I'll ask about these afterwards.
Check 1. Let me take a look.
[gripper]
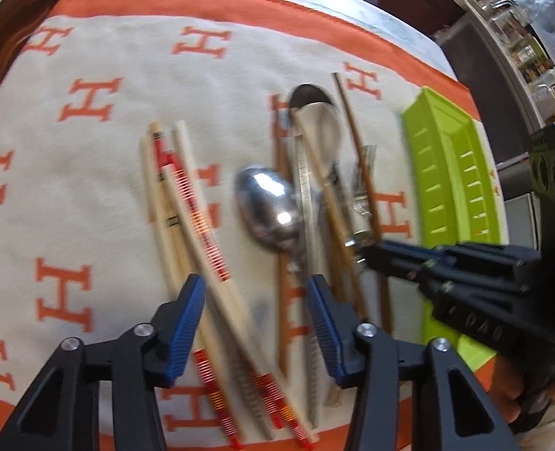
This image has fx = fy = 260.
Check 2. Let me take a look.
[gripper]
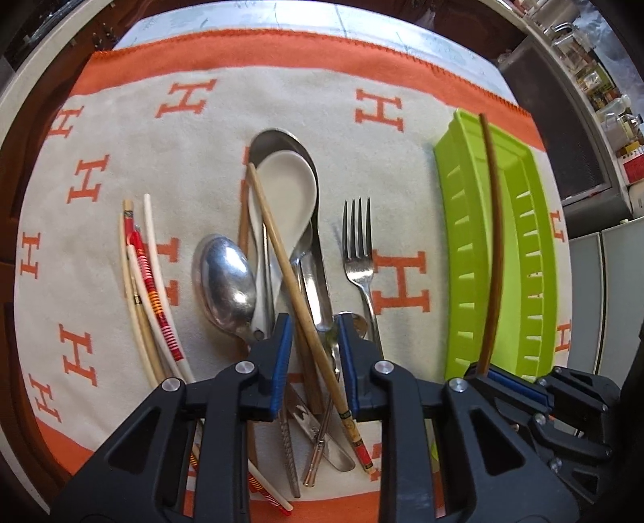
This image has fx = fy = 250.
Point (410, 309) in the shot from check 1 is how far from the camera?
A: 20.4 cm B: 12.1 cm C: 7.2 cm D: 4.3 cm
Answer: A
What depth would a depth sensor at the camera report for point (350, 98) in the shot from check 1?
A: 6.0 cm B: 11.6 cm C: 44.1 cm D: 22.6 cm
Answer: D
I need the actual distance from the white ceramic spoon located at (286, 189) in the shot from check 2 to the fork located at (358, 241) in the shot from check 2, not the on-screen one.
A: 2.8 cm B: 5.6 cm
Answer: B
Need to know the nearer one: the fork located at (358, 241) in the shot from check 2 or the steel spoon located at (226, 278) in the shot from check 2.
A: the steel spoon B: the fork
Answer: A
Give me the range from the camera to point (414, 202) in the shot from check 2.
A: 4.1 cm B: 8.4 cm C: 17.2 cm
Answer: C
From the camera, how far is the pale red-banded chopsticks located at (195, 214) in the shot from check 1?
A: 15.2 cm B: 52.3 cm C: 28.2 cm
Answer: A
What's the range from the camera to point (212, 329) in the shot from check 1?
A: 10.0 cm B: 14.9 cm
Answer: B
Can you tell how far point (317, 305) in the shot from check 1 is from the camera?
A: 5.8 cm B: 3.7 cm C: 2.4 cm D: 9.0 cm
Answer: D
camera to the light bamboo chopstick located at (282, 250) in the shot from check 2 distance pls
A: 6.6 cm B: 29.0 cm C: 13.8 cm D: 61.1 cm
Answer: C
